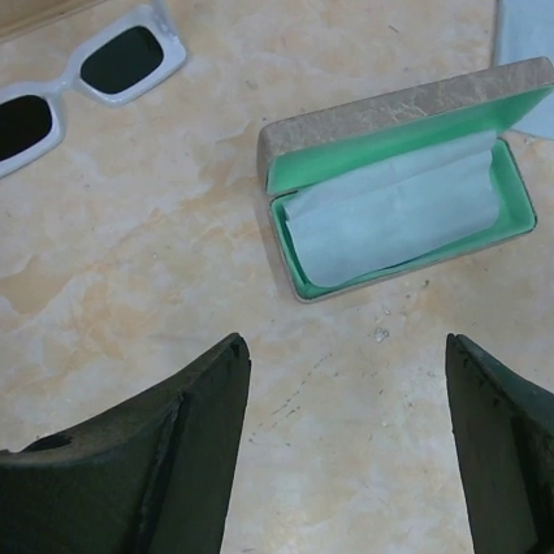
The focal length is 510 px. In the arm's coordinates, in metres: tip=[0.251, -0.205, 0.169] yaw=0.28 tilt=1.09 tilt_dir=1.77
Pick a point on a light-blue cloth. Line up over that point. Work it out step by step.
Light-blue cloth: pixel (390, 219)
Going straight down, the gripper lands at: (310, 371)
Offset right in the image ≈ 0.048 m
Offset up in the image ≈ 0.092 m
Image right, in the arm's axes = (cos(yaw), sin(yaw)) = (cos(0.28), sin(0.28)) = (0.961, 0.276)
Image up, in the arm's axes = (-sin(yaw), cos(yaw)) = (-0.276, 0.961)
Move = offset right * image right + offset up * image up = 0.048 * (0.961, 0.276) + 0.092 * (-0.276, 0.961) = (0.021, 0.102) m
Goal = tip + move = (0.251, -0.205) + (0.021, 0.102) = (0.272, -0.103) m
Distance to move = sqrt(0.021^2 + 0.102^2) = 0.104 m
Lined up before the move (within 0.02 m)? 0.104 >= 0.02, so no
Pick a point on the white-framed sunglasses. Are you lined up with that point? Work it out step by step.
White-framed sunglasses: pixel (59, 94)
Going straight down, the gripper lands at: (310, 371)
Offset right in the image ≈ -0.152 m
Offset up in the image ≈ 0.159 m
Image right, in the arm's axes = (cos(yaw), sin(yaw)) = (cos(0.28), sin(0.28)) = (0.961, 0.276)
Image up, in the arm's axes = (-sin(yaw), cos(yaw)) = (-0.276, 0.961)
Move = offset right * image right + offset up * image up = -0.152 * (0.961, 0.276) + 0.159 * (-0.276, 0.961) = (-0.190, 0.111) m
Goal = tip + move = (0.251, -0.205) + (-0.190, 0.111) = (0.061, -0.094) m
Distance to move = sqrt((-0.190)^2 + 0.111^2) = 0.220 m
Lined up (within 0.02 m)? 0.220 >= 0.02, so no
